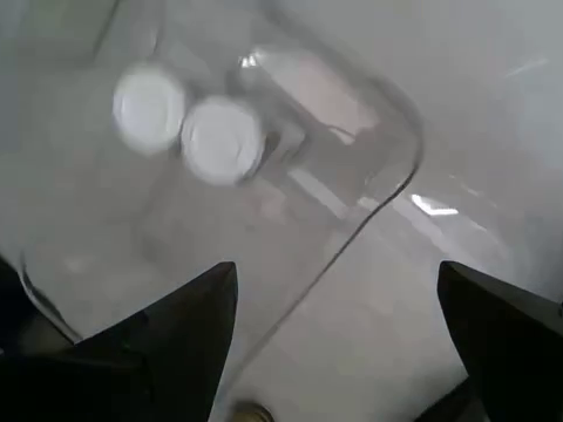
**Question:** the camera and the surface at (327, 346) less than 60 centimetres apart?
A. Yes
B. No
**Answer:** A

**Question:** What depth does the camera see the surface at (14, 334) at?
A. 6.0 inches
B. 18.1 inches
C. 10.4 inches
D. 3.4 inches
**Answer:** B

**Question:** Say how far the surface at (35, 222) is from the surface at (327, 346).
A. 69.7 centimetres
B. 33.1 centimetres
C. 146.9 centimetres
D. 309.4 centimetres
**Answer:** B

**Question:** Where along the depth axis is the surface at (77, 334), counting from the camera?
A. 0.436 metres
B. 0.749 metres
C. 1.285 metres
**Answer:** A

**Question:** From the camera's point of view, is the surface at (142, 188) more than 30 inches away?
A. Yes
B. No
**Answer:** B

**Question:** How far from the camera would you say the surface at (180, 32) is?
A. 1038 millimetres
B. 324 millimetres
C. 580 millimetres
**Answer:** B

